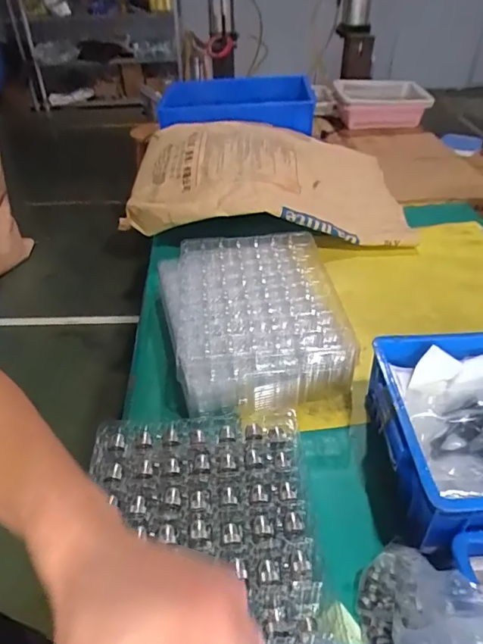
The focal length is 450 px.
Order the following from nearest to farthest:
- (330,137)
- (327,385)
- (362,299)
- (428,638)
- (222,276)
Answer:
(428,638) < (327,385) < (222,276) < (362,299) < (330,137)

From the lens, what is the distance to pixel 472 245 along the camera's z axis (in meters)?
1.025

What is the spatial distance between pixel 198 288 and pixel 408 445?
16.71 inches

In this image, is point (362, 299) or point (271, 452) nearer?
point (271, 452)

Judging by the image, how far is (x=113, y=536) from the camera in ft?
0.759

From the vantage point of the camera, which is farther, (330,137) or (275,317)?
(330,137)

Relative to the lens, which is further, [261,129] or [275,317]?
[261,129]

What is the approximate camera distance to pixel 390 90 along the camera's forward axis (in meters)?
1.732

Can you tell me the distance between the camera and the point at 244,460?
55.4 centimetres

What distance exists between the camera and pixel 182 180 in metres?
1.066

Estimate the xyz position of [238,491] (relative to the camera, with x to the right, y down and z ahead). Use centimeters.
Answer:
(-0.3, 19.7, 52.5)

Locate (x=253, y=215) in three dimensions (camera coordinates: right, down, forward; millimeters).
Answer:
(25, -227, 963)

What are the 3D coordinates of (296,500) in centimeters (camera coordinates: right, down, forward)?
(6.1, 19.9, 50.5)

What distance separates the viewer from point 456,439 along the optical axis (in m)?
0.568

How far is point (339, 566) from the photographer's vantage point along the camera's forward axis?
0.506 meters

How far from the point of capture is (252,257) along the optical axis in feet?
2.771

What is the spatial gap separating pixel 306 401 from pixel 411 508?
0.229 metres

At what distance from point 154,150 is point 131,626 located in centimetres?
124.8

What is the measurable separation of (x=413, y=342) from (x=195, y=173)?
0.678 m

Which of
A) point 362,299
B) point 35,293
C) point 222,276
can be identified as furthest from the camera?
point 35,293

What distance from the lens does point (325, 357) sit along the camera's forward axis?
64.9cm

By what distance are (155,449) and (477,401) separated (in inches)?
16.52

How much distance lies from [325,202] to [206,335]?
596mm
